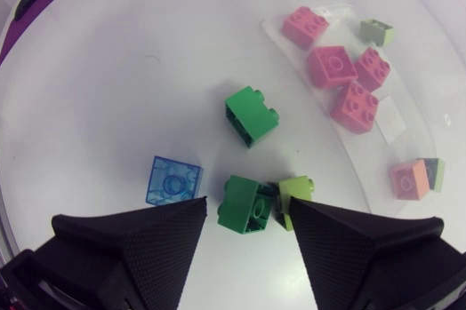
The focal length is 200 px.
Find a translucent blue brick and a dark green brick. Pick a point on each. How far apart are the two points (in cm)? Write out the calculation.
Translucent blue brick: pixel (173, 181), depth ≈ 12.1 cm
Dark green brick: pixel (252, 115), depth ≈ 12.1 cm
Difference across the image ≈ 6.4 cm
Depth difference = 12.1 - 12.1 = 0.0 cm
Total distance = √(difference across the image² + depth difference²) = √(6.4² + 0.0²) = 6.4 cm
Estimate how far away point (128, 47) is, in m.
0.152
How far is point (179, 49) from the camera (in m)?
0.156
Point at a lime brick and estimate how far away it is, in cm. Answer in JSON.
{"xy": [296, 190], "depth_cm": 11.7}
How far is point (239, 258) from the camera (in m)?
0.137
